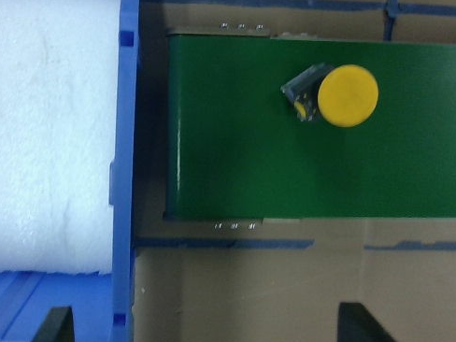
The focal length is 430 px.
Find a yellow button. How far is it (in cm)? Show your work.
Location: (348, 93)
Endpoints: (348, 64), (348, 126)
Size in pixels = 126 - 64 = 62 px
Real size ≈ 4.4 cm
Depth = focal length * real size / size in pixels = 430 * 4.4 / 62 = 30.5 cm
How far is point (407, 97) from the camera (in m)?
0.35
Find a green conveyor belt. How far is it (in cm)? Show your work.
Location: (246, 161)
Endpoints: (315, 40), (315, 216)
Size in pixels = 216 - 40 = 176 px
Real size ≈ 14.2 cm
Depth = focal length * real size / size in pixels = 430 * 14.2 / 176 = 34.7 cm
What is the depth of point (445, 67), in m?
0.34
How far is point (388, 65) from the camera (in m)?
0.34
